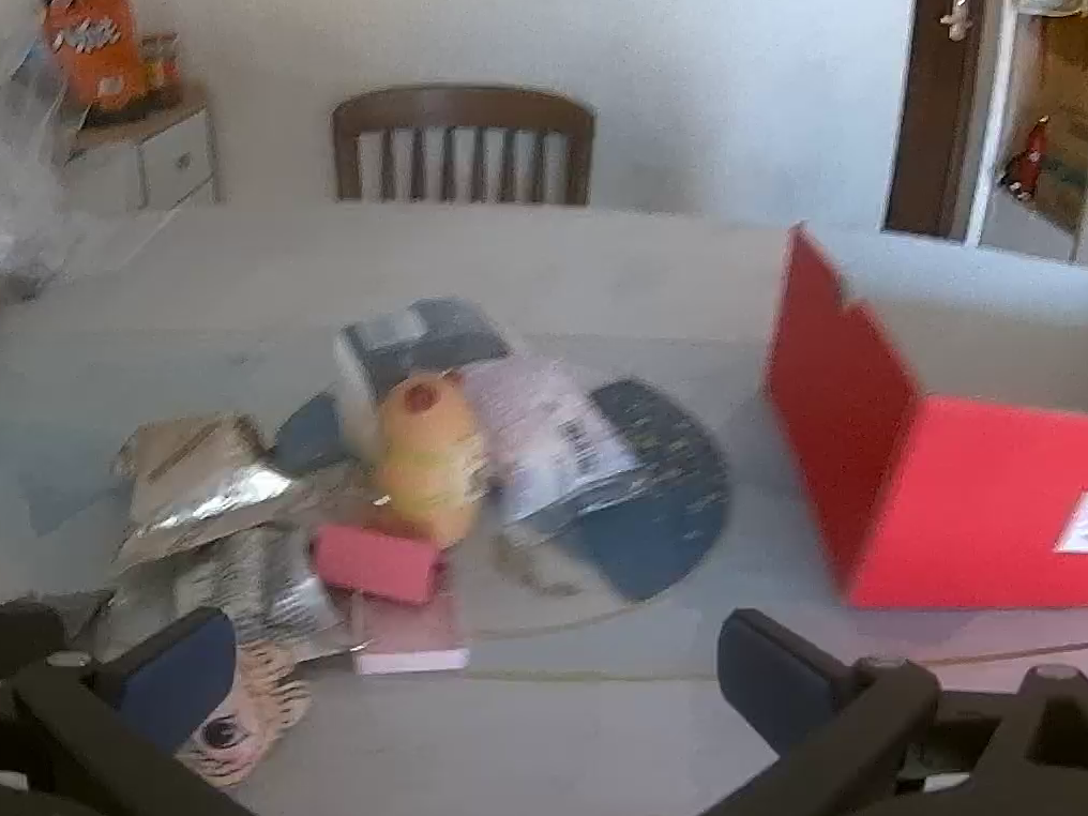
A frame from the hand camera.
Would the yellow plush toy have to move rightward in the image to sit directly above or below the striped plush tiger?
no
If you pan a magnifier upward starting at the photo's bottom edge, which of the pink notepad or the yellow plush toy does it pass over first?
the pink notepad
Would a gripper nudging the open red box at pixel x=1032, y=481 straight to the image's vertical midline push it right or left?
left
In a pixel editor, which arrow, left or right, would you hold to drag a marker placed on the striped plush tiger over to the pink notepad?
right
